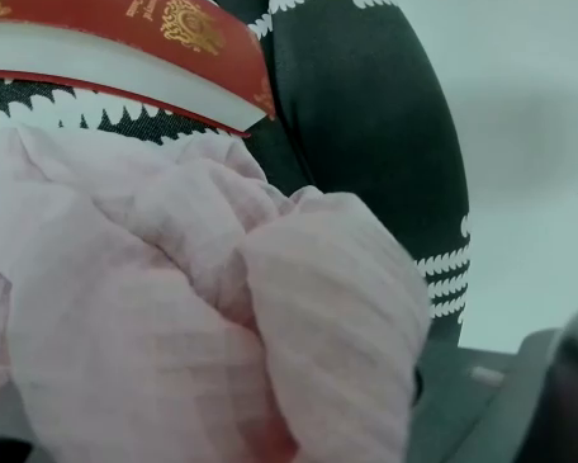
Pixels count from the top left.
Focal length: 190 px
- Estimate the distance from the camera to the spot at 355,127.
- About 30.9 cm
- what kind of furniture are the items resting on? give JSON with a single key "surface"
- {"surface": "black chair or seat with white patterned trim"}
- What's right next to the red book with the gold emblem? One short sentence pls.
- A pale pink cloth is right next to the red book.
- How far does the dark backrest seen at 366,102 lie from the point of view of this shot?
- About 28.7 cm
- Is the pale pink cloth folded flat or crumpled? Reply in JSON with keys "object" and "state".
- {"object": "pale pink cloth", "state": "crumpled"}
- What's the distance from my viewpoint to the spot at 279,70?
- About 29.6 cm
